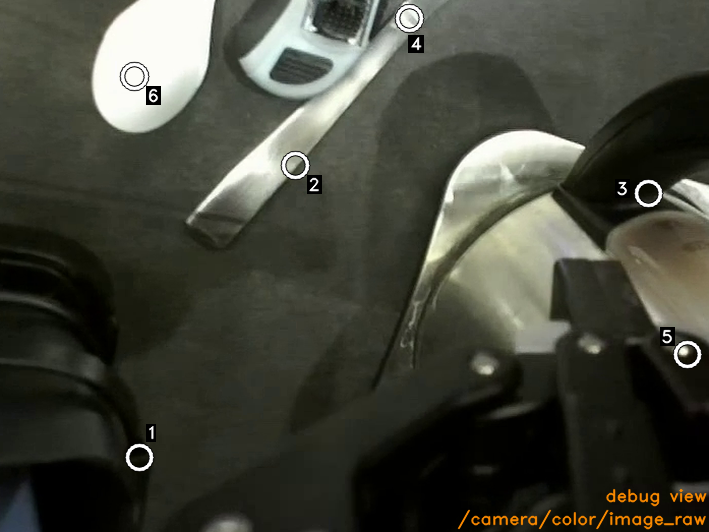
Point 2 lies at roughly 29cm from the camera.
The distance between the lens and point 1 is 18cm.
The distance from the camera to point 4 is 27cm.
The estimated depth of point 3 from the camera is 23cm.
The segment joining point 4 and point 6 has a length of 10cm.
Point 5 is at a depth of 12cm.
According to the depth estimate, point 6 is 27cm from the camera.
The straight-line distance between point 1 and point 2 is 14cm.
